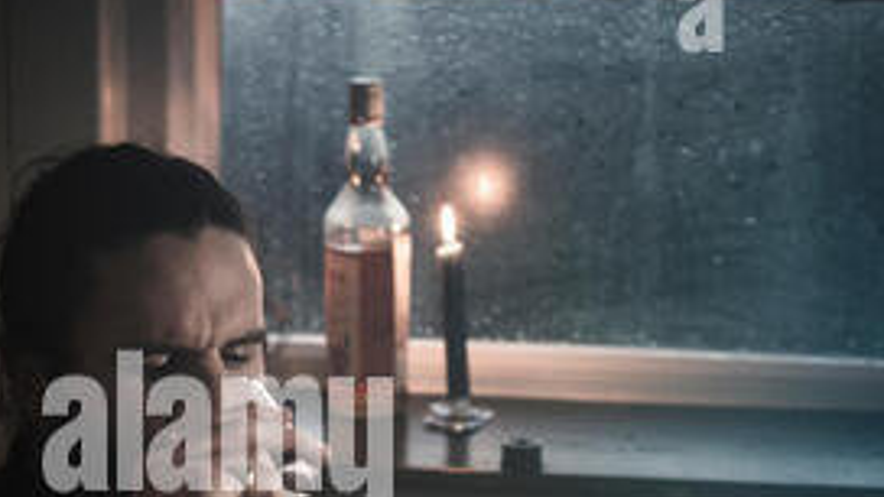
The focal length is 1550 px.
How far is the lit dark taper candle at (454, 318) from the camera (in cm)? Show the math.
Opposite edges: (450, 203), (436, 430)
True size ≈ 24.5 cm
Size in the image = √((450 - 436)² + (430 - 203)²) = 227 px
Depth = focal length × true size / size in the image = 1550 × 24.5 / 227 = 167.3 cm
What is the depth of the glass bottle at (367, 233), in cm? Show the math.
Opposite edges: (363, 75), (363, 380)
True size ≈ 33.3 cm
Size in the image = 380 - 75 = 305 px
Depth = focal length × true size / size in the image = 1550 × 33.3 / 305 = 169.2 cm
